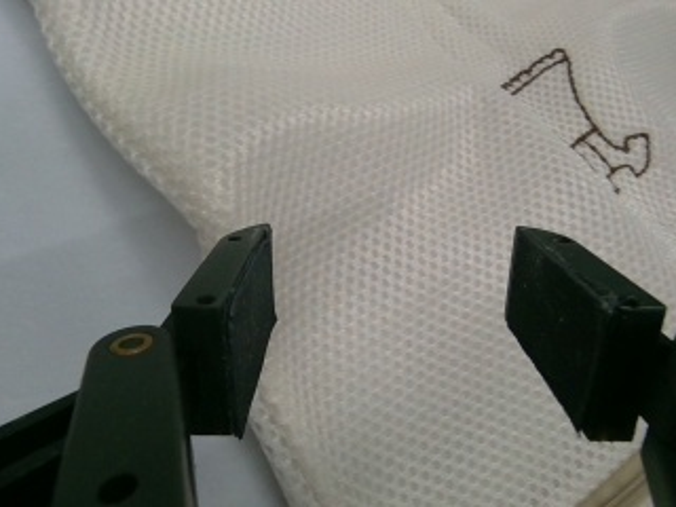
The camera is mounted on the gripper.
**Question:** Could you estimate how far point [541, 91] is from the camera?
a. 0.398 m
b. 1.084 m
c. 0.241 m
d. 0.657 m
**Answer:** c. 0.241 m

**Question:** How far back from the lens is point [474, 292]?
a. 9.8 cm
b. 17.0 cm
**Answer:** b. 17.0 cm

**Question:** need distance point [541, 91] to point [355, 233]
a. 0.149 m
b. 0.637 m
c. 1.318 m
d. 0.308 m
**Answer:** a. 0.149 m

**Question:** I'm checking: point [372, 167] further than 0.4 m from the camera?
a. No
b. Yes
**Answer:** a. No

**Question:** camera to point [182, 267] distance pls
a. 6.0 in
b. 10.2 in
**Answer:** a. 6.0 in

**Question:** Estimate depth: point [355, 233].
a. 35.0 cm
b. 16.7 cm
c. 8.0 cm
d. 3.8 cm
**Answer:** b. 16.7 cm

